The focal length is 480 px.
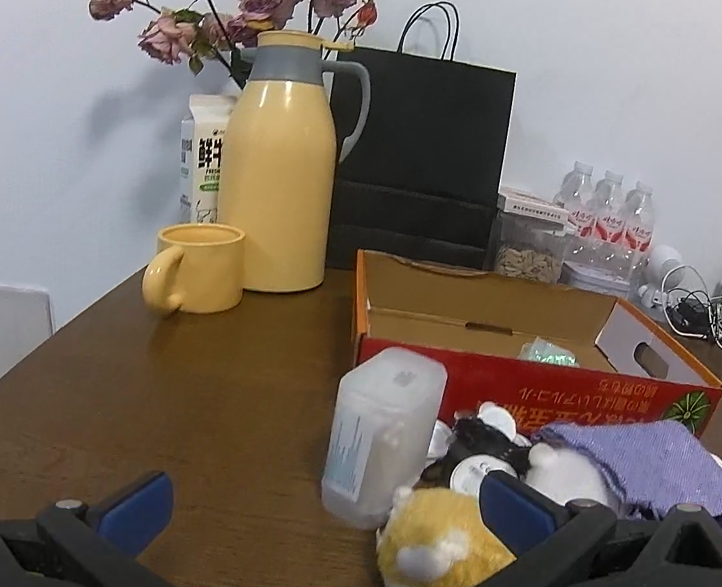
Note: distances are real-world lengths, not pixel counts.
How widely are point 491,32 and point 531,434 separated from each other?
64.6cm

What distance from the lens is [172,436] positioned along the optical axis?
0.295m

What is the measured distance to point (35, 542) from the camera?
0.231ft

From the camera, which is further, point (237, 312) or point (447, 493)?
point (237, 312)

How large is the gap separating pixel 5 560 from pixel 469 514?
18.2cm

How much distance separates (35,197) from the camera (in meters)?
0.800

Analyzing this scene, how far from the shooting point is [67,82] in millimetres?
728

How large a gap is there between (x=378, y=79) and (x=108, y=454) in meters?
0.581

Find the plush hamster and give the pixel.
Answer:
(437, 548)

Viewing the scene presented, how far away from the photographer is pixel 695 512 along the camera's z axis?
7.7 cm

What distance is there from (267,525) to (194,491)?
0.050m

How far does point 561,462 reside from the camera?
0.742 feet

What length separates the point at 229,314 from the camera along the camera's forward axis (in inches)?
19.47

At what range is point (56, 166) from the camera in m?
0.779

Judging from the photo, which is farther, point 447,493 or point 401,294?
point 401,294

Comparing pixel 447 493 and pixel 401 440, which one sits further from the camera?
pixel 401 440

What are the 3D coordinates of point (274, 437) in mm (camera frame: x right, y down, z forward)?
(-58, 96, 311)

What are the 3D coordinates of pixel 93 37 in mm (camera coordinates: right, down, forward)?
(-474, -494, 700)
